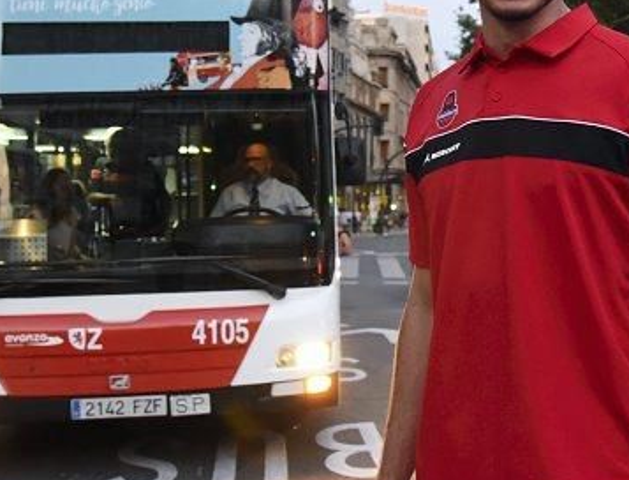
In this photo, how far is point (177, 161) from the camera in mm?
6543

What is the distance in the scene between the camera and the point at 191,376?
20.7 ft

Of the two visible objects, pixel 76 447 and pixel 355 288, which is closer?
pixel 76 447

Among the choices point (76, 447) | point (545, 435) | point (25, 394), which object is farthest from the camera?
point (76, 447)

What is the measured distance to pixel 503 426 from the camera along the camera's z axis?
185 cm

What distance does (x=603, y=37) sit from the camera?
189 centimetres

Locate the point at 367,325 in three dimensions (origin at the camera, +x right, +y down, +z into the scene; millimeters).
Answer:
(691, 1089, 14159)

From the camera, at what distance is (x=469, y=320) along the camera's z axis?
1892mm

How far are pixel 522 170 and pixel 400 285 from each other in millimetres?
20274

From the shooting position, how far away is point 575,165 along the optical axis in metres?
1.80

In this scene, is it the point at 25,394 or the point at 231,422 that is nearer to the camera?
the point at 25,394

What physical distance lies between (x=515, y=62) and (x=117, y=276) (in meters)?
4.71

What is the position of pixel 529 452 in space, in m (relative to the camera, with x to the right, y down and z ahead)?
(0.36, 0.35, 1.82)

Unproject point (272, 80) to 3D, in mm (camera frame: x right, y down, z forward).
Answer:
(-259, -979, 6633)

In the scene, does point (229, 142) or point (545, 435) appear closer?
point (545, 435)

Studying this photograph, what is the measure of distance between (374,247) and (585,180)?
39.3 m

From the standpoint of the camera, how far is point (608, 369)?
1792 millimetres

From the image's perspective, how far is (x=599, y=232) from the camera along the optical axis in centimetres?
180

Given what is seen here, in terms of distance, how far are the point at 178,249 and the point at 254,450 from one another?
4.91 ft

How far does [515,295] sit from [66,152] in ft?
16.6

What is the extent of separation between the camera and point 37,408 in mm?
6296

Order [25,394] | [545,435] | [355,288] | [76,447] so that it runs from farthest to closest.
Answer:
[355,288] → [76,447] → [25,394] → [545,435]

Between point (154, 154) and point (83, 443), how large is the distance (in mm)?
2223
